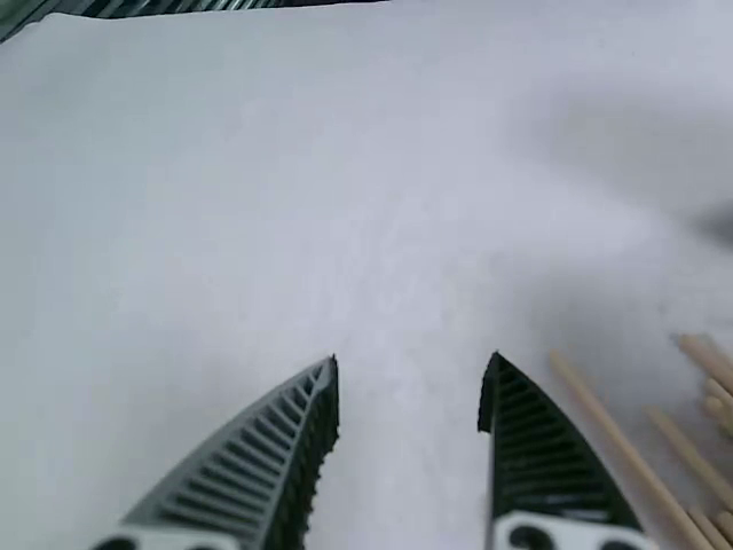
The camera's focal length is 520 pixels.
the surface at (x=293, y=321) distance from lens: 0.24 metres
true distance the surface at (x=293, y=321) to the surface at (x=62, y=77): 0.34 metres
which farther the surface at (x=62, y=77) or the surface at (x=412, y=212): The surface at (x=62, y=77)
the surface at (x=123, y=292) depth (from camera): 0.27 metres
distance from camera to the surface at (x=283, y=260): 0.27 metres
